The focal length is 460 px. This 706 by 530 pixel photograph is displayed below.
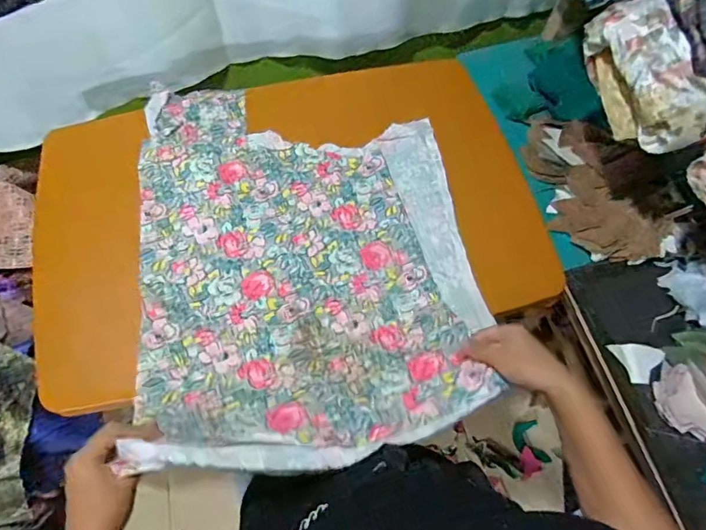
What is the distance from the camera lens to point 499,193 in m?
0.777

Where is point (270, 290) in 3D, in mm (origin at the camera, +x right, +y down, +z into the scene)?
(-115, 35, 631)

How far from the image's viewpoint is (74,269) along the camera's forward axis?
0.644m

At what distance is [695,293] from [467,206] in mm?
374

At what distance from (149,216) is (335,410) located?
39.4 cm

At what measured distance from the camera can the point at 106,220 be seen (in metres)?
0.707

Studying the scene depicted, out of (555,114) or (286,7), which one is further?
(555,114)

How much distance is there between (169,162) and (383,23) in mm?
503

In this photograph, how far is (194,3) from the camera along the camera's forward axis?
2.582 ft

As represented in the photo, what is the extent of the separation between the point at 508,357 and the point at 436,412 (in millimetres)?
96

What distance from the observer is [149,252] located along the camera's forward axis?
25.13 inches

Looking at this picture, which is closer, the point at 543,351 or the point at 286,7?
the point at 543,351

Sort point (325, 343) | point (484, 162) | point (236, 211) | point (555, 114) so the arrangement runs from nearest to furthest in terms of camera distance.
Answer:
point (325, 343) → point (236, 211) → point (484, 162) → point (555, 114)

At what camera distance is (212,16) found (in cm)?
82.1

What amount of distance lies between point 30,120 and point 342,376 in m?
0.758

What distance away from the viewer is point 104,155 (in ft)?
2.393

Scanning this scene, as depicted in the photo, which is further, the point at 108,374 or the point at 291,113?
the point at 291,113

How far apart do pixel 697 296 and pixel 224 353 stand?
0.725 metres

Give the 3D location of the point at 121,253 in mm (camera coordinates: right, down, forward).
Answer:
(-373, -18, 717)

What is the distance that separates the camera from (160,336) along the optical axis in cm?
57.4

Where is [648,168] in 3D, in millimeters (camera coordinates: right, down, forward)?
(518, -170, 837)

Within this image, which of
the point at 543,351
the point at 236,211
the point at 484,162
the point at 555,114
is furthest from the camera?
the point at 555,114

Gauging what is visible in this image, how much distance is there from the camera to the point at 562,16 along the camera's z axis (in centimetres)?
94.5
